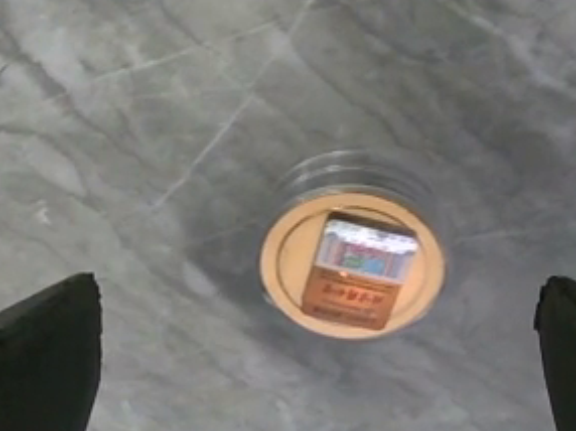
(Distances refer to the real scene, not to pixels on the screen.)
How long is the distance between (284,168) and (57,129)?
0.153 feet

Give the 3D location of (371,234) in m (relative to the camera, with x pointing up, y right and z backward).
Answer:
(-0.004, 0.016, -0.153)

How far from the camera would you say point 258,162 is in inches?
6.38

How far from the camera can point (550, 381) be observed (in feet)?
0.452

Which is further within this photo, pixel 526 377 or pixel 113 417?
pixel 113 417

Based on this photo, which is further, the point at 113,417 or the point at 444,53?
the point at 113,417

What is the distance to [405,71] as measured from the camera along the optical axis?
0.148 m

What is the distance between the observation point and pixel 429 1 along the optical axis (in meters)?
0.139

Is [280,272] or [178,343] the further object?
[178,343]

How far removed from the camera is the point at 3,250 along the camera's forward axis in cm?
18.3

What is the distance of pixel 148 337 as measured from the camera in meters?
0.193

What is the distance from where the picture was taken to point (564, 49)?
0.141 metres

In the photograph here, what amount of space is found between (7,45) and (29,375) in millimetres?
68

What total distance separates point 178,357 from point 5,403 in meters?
0.087

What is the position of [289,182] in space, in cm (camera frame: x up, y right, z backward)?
(0.7, 0.0, -16.4)

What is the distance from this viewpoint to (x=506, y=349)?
184 mm

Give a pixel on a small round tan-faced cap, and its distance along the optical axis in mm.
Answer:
(353, 260), 156 mm
